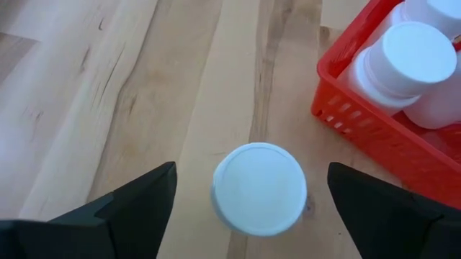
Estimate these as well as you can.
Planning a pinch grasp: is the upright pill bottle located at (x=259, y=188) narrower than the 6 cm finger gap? yes
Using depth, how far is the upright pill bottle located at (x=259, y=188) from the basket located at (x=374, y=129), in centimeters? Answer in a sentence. The estimated distance from the basket located at (x=374, y=129) to the upright pill bottle located at (x=259, y=188) is 9 cm.
